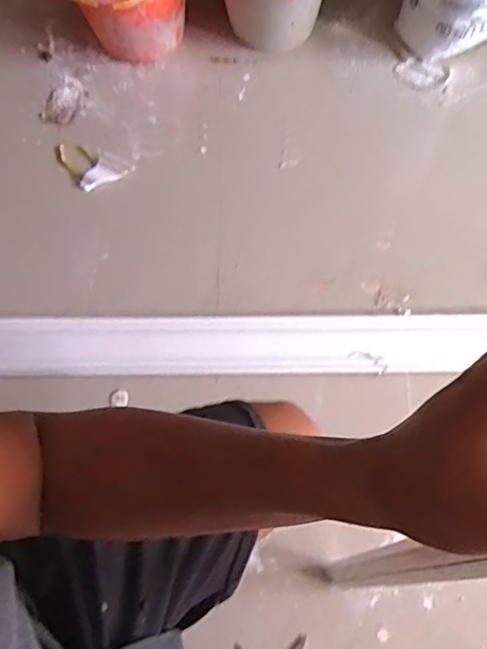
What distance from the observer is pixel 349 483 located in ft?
0.85

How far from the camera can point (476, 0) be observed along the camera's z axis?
0.96m

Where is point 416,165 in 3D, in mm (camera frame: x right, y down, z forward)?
(364, -333, 1048)

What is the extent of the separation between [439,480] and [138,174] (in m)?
0.94

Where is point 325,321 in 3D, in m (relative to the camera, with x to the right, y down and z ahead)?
(0.140, -0.008, 0.868)

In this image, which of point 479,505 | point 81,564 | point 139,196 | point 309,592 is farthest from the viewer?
point 139,196

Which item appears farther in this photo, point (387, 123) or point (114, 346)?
point (387, 123)

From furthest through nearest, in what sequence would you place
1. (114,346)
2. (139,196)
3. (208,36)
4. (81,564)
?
(208,36)
(139,196)
(114,346)
(81,564)

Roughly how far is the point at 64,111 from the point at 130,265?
0.41 m

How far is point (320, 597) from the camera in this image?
0.75 metres

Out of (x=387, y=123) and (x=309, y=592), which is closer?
(x=309, y=592)

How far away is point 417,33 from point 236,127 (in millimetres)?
476

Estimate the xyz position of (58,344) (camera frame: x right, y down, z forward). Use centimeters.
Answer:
(-30.5, 3.1, 88.9)

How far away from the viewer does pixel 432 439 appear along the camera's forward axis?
0.765 ft

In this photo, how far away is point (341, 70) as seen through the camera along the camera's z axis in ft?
3.69

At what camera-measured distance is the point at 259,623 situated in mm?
747

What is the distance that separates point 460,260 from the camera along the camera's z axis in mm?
964

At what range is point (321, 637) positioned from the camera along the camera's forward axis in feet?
2.40

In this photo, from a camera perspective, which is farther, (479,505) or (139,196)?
(139,196)

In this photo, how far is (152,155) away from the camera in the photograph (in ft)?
3.49

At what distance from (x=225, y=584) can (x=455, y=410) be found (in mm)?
414

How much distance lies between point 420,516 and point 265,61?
1.13 meters

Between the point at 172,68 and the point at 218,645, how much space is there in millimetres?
1109
